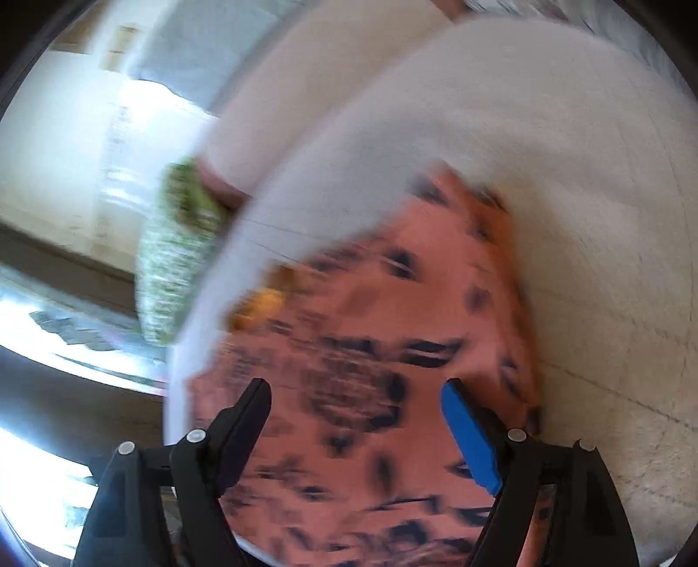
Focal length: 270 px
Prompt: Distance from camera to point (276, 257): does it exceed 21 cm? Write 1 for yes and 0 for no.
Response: 1

